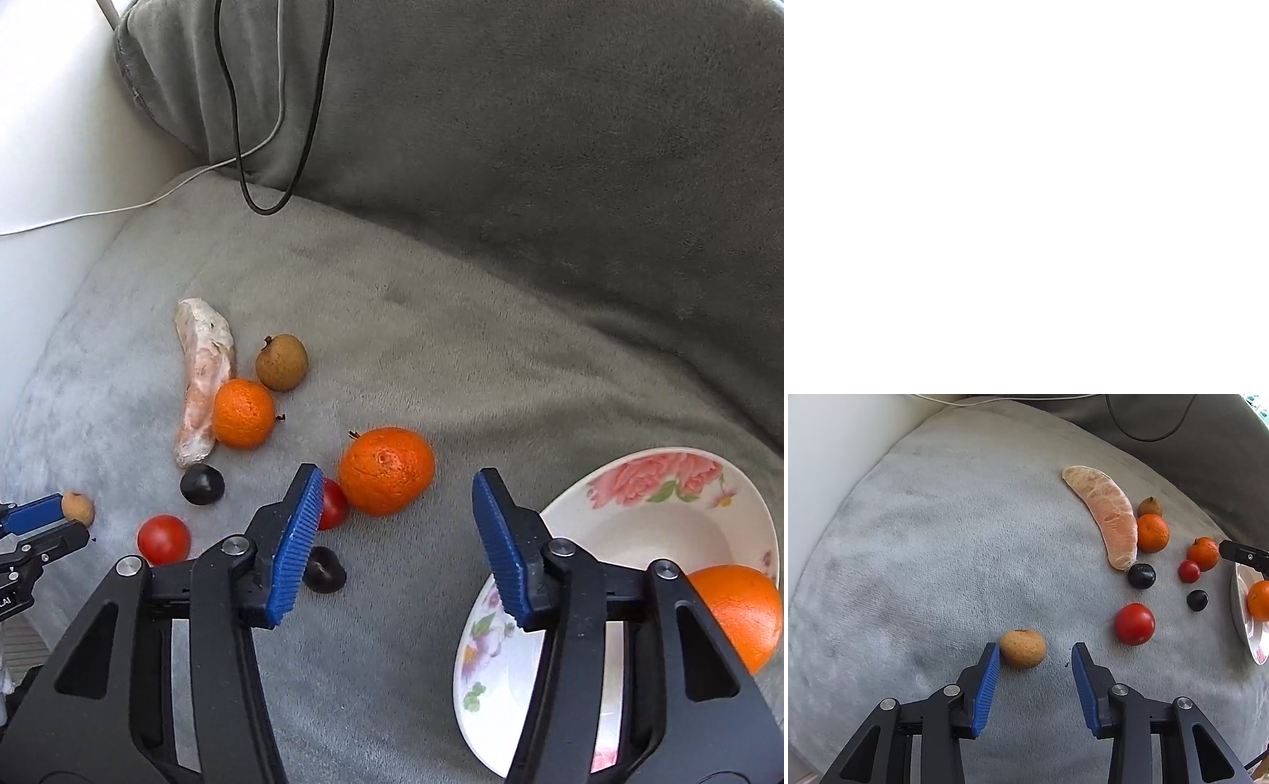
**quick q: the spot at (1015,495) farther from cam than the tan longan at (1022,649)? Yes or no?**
Yes

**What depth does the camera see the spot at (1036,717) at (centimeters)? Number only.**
12.7

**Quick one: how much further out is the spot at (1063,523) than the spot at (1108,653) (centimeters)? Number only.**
2.3

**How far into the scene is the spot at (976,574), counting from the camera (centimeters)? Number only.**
14.7

